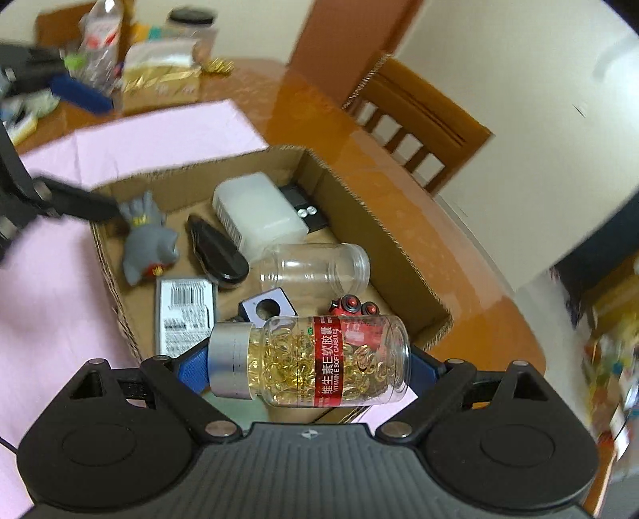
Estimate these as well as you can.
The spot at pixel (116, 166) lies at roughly 302 mm from the camera.
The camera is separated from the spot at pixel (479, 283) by 433 mm.
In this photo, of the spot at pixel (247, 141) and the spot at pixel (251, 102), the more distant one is the spot at pixel (251, 102).
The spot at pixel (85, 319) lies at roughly 209 mm from the camera.
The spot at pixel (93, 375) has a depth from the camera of 71 mm.
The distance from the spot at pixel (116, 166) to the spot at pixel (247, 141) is 195 mm.
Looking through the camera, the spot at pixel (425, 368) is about 107 mm away.
